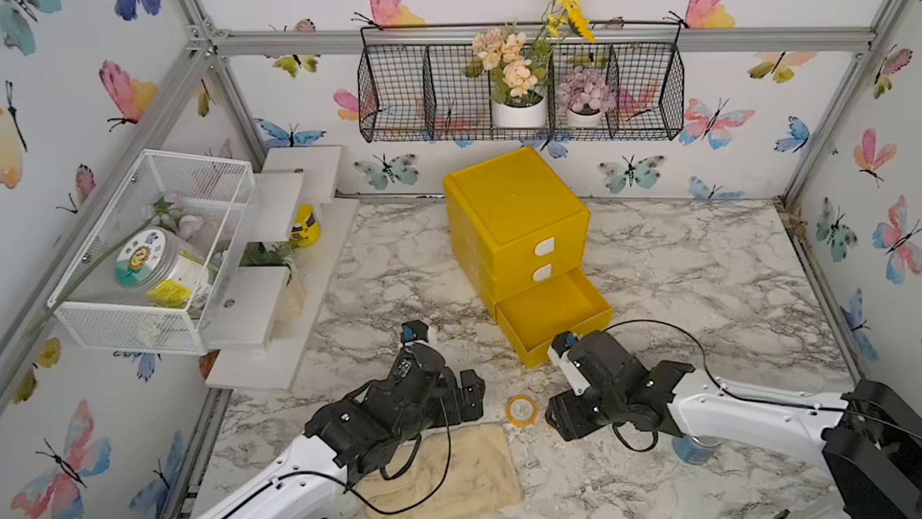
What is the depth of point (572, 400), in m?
0.78
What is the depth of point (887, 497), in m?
0.43
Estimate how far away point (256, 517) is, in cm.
47.8
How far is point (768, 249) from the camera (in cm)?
115.0
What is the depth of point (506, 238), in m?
0.87
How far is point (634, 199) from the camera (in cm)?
126.3
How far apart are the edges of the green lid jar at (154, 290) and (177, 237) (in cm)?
6.6
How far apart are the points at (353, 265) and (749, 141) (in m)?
0.89
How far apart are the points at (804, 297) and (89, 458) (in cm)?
122.4
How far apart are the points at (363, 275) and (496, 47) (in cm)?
53.9
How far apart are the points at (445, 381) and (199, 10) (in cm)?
75.6
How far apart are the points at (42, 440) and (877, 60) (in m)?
1.40
